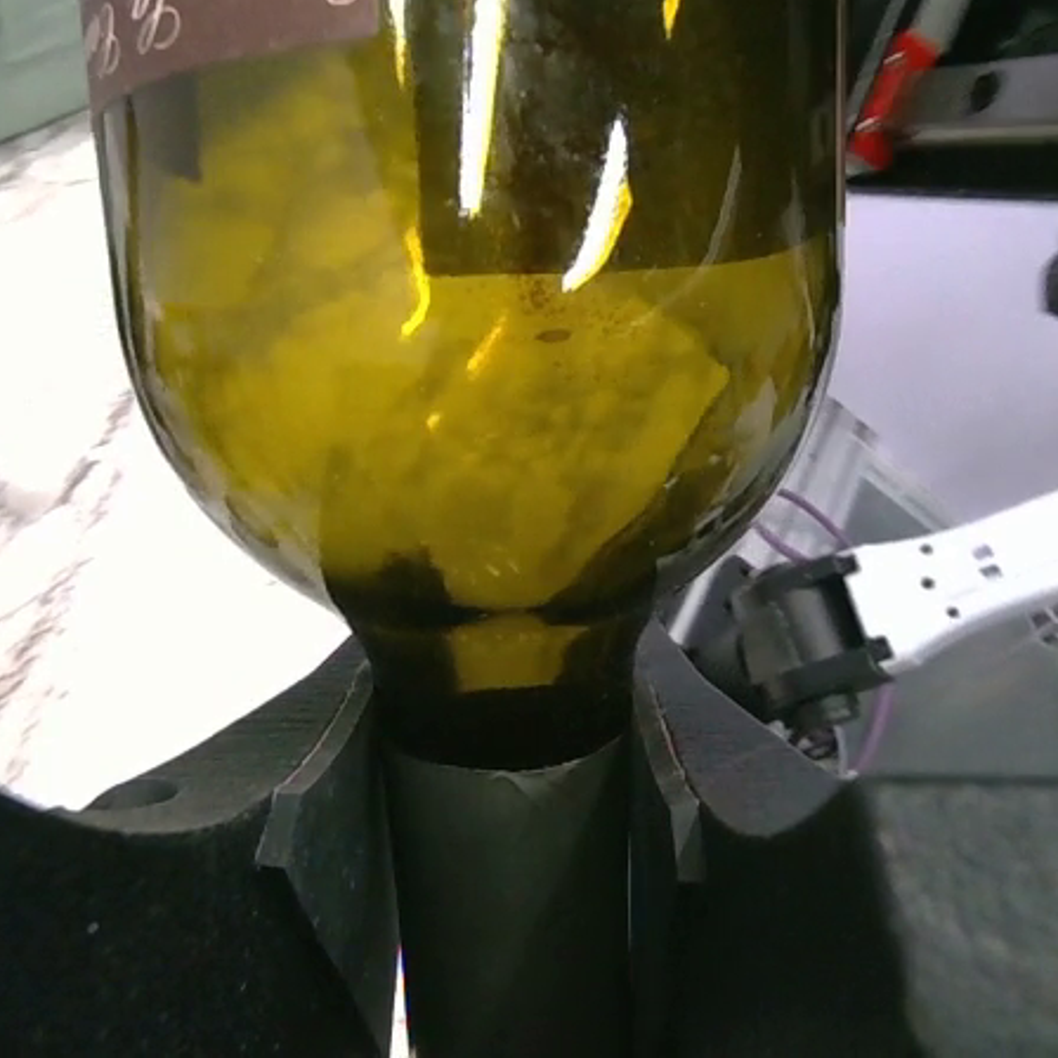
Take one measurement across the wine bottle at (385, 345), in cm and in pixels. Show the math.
True span ≈ 6.7 cm
Edge pixels: (123, 345), (830, 345)
Apparent span = 830 − 123 = 707 px
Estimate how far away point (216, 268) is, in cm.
7.4
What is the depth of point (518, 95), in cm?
6.7
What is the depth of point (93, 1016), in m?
0.029
